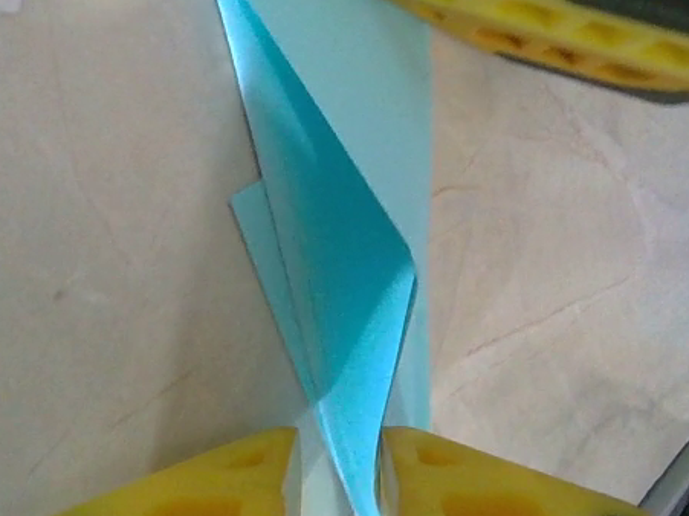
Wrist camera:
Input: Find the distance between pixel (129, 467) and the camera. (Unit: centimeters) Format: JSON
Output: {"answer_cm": 8.2}
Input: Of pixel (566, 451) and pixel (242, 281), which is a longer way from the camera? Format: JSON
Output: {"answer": "pixel (566, 451)"}
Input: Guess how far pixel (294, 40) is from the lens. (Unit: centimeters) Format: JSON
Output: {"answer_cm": 9.3}
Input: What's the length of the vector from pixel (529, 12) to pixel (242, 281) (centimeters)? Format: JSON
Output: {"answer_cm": 6.0}
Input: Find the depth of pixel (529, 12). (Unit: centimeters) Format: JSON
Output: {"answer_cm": 8.9}
